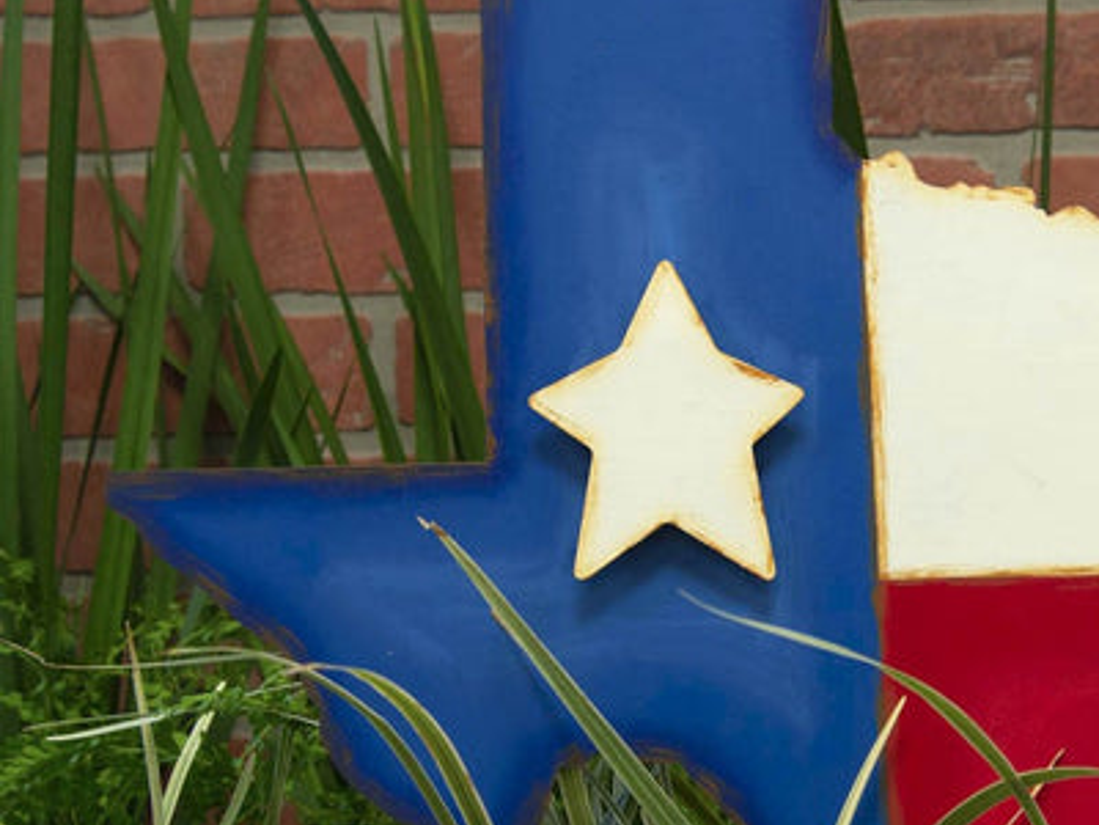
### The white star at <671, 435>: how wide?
4.0 inches

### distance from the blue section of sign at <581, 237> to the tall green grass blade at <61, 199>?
13.1 inches

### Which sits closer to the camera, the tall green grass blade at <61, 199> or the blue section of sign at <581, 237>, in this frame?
the blue section of sign

